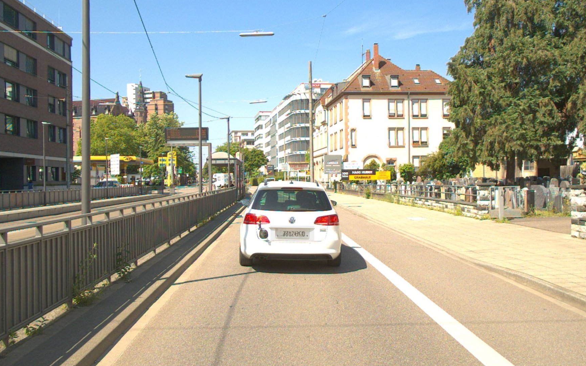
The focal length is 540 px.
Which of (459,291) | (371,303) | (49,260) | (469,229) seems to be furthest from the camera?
(469,229)

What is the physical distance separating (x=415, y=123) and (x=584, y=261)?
59.6 meters

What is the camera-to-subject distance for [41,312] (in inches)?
202

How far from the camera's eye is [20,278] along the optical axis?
188 inches

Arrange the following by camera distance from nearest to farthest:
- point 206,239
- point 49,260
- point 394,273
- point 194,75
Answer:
point 49,260
point 394,273
point 206,239
point 194,75

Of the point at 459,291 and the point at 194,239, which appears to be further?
the point at 194,239

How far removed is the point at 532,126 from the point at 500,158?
7.23ft

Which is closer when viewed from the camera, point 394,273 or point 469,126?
point 394,273

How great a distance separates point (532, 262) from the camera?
920 cm

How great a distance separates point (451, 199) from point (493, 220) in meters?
3.99

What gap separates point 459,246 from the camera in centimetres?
1209

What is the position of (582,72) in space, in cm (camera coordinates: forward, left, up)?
(2749, -1457, 530)

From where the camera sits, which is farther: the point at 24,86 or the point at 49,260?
the point at 24,86

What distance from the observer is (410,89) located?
66.7 meters

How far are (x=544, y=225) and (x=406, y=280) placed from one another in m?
8.23

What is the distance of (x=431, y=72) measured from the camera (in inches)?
2742

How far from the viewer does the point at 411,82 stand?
68439mm

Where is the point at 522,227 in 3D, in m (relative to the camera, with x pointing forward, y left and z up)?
(14.93, -6.26, -1.15)

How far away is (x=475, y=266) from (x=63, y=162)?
190 ft

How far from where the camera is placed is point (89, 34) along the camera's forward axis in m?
6.80

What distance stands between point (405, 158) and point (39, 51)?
139 ft

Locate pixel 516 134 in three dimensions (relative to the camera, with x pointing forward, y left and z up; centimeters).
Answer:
(2576, -1055, 217)

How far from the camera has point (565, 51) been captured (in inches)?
1075
